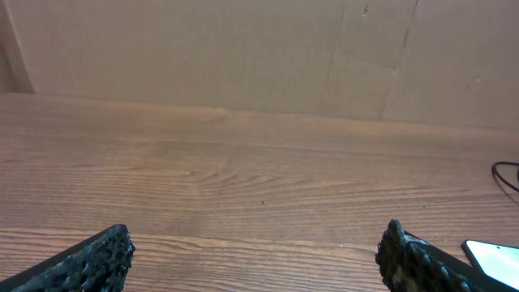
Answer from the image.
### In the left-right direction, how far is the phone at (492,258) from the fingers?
Right: 263 mm.

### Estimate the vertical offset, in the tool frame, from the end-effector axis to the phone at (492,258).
Down: 171 mm.

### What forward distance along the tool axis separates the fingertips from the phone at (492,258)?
139 mm.

